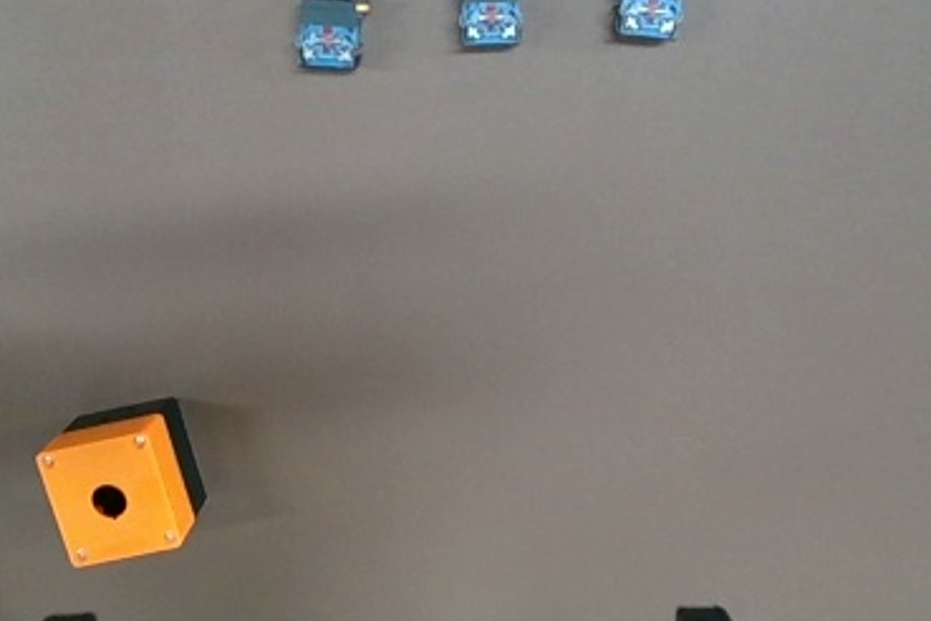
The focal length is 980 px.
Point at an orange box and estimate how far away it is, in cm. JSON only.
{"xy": [124, 483], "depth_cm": 59.0}
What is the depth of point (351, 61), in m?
0.570
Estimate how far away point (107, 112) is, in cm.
60.3
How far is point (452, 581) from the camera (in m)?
0.676
